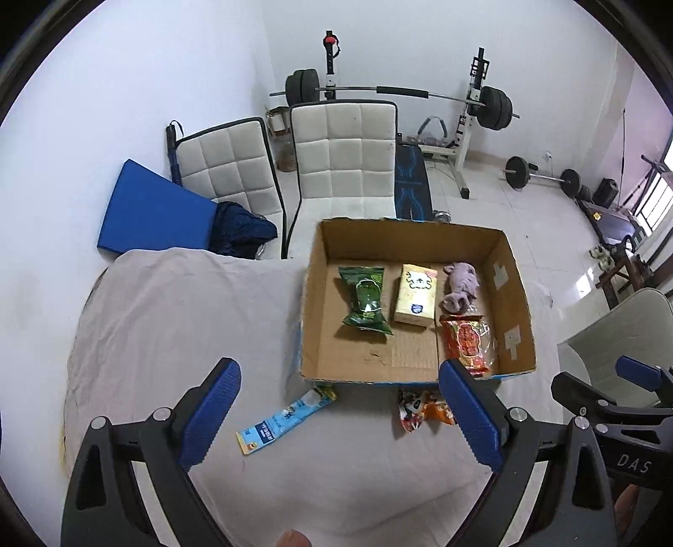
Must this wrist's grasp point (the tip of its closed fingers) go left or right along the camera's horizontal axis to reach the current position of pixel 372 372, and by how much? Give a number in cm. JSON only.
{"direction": "right", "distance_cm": 4.9}

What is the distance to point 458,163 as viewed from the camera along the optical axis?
5.398 feet

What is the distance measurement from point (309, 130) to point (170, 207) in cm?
55.4

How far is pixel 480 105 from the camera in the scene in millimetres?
1160

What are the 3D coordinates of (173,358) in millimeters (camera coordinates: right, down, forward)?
(-317, 141, 398)

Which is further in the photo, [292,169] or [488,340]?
[292,169]

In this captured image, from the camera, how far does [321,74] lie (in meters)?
1.354

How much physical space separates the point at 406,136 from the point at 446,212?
0.799 m

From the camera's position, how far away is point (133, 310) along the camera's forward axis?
1.446 ft

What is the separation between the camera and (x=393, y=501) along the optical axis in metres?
0.273

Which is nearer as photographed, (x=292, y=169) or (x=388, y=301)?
(x=388, y=301)

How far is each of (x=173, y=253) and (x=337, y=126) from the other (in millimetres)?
677

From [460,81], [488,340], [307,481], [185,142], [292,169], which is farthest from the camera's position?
[292,169]

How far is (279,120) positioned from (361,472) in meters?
1.928

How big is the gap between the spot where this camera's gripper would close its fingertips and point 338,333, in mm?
289

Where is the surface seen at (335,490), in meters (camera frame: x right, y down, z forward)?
(-0.009, 0.301, 0.288)

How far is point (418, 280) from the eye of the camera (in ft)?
1.342

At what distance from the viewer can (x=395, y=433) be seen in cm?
33.4

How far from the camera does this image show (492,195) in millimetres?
1609

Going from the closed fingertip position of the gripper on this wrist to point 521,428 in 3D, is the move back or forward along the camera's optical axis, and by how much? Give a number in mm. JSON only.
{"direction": "back", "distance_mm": 74}

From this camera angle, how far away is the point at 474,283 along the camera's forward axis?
0.390 metres

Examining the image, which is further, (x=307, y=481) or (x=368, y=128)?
(x=368, y=128)

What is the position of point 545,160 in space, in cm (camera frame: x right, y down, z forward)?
(184.6, -111.3, 158.1)

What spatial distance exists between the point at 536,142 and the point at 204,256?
2471 mm

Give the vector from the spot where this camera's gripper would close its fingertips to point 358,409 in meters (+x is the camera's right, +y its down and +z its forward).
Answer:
(0.027, 0.154, 0.226)

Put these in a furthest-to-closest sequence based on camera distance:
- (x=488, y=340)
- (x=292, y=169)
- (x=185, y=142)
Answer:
(x=292, y=169) > (x=185, y=142) > (x=488, y=340)

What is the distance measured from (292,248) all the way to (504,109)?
1.499 meters
